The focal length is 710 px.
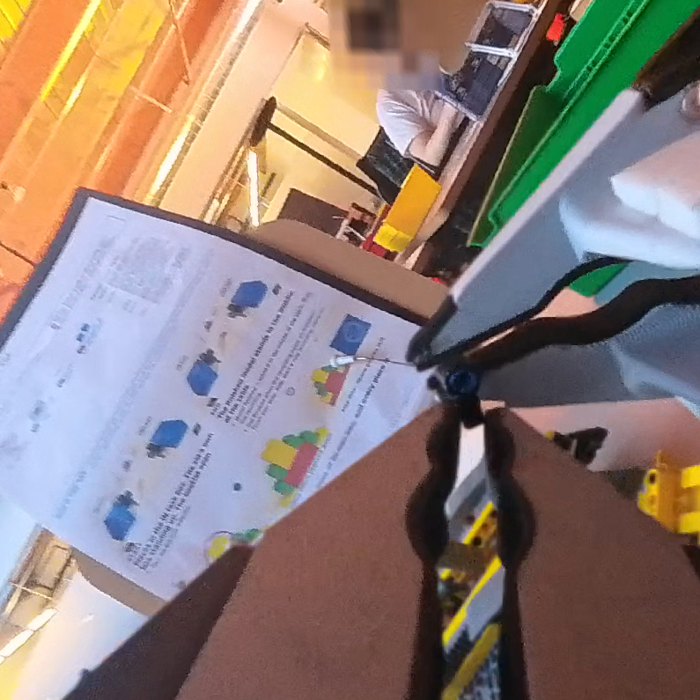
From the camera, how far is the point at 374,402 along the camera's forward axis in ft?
1.851

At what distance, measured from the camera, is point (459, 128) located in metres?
2.490

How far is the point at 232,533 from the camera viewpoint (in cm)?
56.4

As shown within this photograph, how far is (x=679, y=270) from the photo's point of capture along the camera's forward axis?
40.6 centimetres
